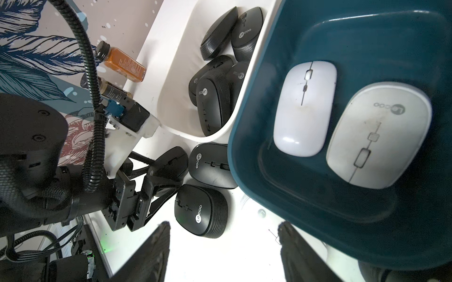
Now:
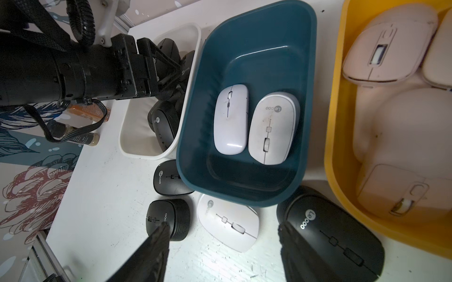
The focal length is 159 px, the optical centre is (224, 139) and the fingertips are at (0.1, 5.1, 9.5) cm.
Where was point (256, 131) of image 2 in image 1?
[348, 135]
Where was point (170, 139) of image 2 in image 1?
[217, 118]
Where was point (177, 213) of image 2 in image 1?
[214, 207]
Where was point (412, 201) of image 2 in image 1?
out of view
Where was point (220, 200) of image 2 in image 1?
[271, 214]
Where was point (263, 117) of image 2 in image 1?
[367, 117]
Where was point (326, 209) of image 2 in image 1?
out of view
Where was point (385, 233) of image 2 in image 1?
out of view
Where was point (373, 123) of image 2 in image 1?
out of view
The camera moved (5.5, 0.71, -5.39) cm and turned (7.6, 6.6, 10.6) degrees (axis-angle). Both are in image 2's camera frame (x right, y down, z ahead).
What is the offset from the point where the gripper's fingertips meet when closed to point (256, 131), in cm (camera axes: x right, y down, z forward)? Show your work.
In image 1: (348, 135)
Lens distortion: small
With the camera's turn undone = (348, 135) rotated by (-7.6, -6.6, -10.6) degrees = (320, 136)
Parallax in x = 320 - 256 = 64 px
Pixels from centre = 320 - 224 = 96 px
Depth = (focal length × move right - pixels from centre × move ahead) / parallax = (159 × 5.5 - 96 × (-5.39)) / 64 = (874.5 - (-517.44)) / 64 = 1391.94 / 64 = 21.7 cm
Right of the camera ≈ 4.4 cm
Down from the camera ≈ -0.9 cm
From the fingertips = (right, down, depth) - fingertips = (4.4, -0.9, 21.7) - (0.1, 5.1, 9.5) = (4.3, -6.0, 12.2) cm
Would closing now pinch that exact spot? no
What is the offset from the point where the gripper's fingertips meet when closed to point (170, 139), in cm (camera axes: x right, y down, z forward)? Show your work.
In image 1: (217, 118)
Lens distortion: small
With the camera's turn undone = (217, 118) rotated by (-7.6, -6.6, -10.6) degrees = (197, 142)
Parallax in x = 197 - 170 = 27 px
Pixels from centre = 197 - 224 = -27 px
Depth = (focal length × move right - pixels from centre × move ahead) / parallax = (159 × 5.5 - (-27) × (-5.39)) / 27 = (874.5 - 145.53) / 27 = 728.97 / 27 = 27.0 cm
Right of the camera = (x - centre x) × depth / focal length = (170 - 224) × 27.0 / 159 = -9.2 cm
Down from the camera = (y - centre y) × depth / focal length = (139 - 139) × 27.0 / 159 = 0.0 cm
From the fingertips = (right, down, depth) - fingertips = (-9.2, 0.0, 27.0) - (0.1, 5.1, 9.5) = (-9.3, -5.1, 17.5) cm
Would closing now pinch that exact spot? no
